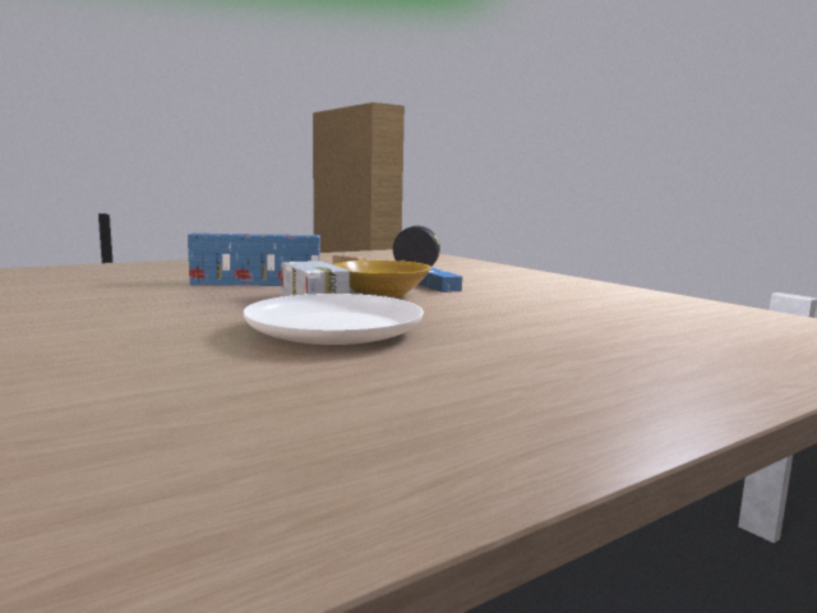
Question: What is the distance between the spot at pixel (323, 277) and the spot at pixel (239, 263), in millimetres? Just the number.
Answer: 221

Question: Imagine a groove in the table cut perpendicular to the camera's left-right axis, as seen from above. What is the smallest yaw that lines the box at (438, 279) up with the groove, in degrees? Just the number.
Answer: 26

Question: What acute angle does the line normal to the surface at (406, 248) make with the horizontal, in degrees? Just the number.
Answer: 0

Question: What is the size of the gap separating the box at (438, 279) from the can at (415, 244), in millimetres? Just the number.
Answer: 80

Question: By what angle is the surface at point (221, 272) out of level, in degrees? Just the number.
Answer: 90

